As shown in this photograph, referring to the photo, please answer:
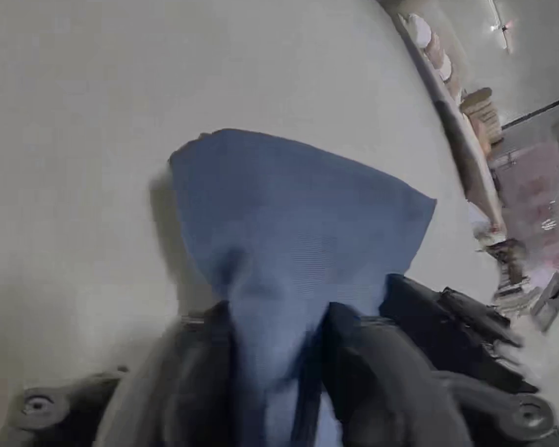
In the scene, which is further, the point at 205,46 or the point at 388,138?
the point at 388,138

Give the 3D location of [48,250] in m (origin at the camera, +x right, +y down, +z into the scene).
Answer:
(-0.084, 0.012, 0.079)

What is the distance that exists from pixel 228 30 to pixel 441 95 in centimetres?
209.9

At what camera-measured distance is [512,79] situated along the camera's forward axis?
116.34 inches

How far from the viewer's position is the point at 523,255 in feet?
17.548

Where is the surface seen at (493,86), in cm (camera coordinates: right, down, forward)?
(341.3, -208.3, 318.7)

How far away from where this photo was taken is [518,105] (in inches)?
138.00

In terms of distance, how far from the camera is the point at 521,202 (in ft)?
17.262

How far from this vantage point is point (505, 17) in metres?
1.988

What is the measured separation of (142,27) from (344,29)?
1.263 feet

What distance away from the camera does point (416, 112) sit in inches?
22.05

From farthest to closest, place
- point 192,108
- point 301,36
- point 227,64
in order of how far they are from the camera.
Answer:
1. point 301,36
2. point 227,64
3. point 192,108

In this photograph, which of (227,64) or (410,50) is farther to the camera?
(410,50)

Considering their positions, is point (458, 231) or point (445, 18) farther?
point (445, 18)

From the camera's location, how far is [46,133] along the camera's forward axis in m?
0.083

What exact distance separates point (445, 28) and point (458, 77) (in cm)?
73.3

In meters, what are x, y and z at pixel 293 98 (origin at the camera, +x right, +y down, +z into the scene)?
(0.011, -0.100, 0.208)

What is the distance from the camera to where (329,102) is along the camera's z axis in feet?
0.821

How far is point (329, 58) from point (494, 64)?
443.0 cm

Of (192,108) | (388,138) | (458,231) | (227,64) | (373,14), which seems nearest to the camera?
(192,108)

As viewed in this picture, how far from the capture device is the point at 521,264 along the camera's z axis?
5.349 metres

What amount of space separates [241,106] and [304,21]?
0.690 feet

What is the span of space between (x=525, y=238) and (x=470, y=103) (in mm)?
4432
